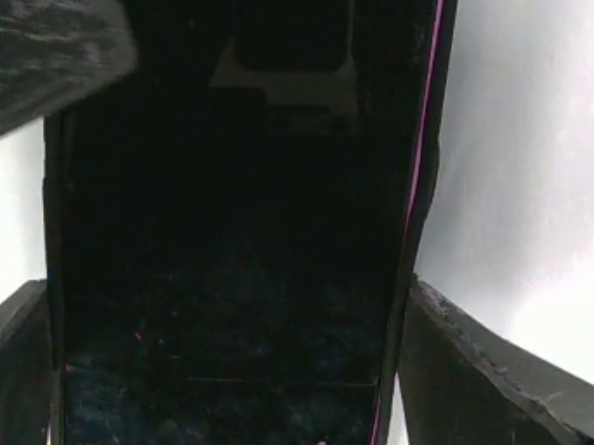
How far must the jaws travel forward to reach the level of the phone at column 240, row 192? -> roughly 11 millimetres
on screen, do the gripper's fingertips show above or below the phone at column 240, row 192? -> below
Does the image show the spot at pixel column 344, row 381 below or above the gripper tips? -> below
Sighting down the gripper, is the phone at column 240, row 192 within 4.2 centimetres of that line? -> yes
